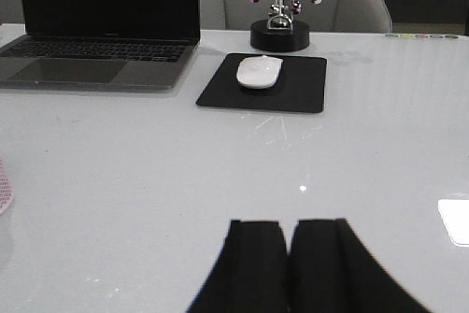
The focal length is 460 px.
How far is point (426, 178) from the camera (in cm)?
45.2
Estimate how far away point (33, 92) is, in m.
0.611
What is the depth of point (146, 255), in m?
0.353
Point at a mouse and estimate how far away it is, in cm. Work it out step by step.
Pixel: (258, 71)
Edges: (236, 71), (278, 71)
Span in the image = 278 - 236 = 42 px
Physical span ≈ 5.8 cm
Depth = focal length × physical span / span in the image = 460 × 5.8 / 42 = 63.5 cm
